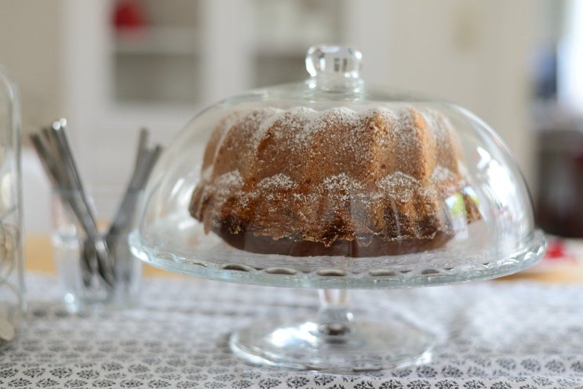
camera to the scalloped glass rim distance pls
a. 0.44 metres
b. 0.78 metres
b
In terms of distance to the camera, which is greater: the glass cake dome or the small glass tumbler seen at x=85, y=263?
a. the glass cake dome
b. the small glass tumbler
b
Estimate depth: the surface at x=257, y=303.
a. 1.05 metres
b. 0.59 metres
a
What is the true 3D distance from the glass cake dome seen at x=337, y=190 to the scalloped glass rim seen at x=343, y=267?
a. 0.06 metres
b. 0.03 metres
a
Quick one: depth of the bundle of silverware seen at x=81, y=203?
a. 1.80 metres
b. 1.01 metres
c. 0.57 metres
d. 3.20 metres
b
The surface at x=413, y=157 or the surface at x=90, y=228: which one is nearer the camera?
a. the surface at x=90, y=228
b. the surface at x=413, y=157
b
